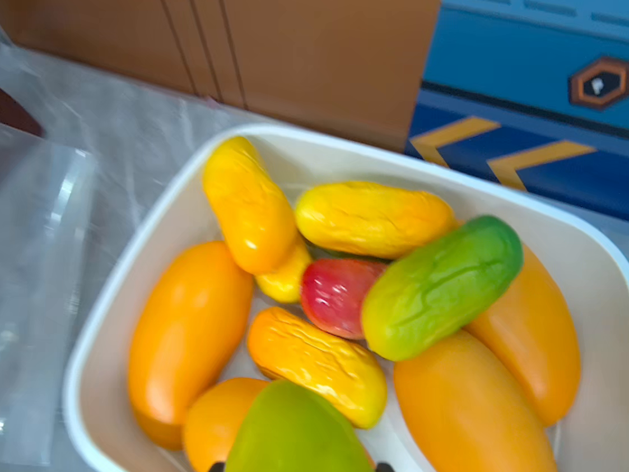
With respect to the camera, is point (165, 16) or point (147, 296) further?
point (165, 16)

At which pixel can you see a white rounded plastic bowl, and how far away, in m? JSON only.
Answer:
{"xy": [80, 358], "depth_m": 0.250}

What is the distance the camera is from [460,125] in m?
0.389

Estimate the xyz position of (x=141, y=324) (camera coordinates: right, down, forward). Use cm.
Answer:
(-13.5, 6.4, 28.4)

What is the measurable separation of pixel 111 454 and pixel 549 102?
42.3cm

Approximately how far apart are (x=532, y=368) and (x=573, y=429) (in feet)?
0.190

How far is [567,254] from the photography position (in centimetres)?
30.3

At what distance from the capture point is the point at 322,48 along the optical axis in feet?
1.237

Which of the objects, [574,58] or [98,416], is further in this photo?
[574,58]

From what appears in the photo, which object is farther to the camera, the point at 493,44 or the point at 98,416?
the point at 493,44

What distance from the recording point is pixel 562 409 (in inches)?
10.54

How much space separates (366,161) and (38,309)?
1.112ft

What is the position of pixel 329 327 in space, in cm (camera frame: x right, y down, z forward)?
(1.1, 6.5, 28.1)

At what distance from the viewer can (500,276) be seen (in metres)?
0.244

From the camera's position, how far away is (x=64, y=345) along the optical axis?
337 mm

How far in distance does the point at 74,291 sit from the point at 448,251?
34.8 centimetres

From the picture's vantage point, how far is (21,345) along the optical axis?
338 mm

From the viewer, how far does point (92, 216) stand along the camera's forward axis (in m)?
0.404
